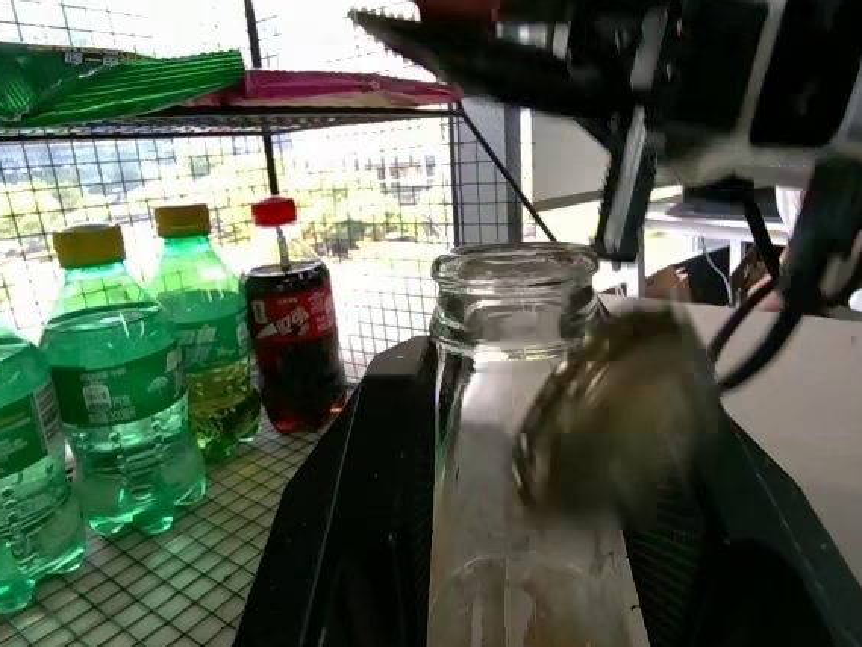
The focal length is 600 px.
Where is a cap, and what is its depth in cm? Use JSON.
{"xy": [85, 244], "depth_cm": 28.4}
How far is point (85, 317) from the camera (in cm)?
28.6
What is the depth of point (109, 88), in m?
0.19
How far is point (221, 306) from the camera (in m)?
0.36
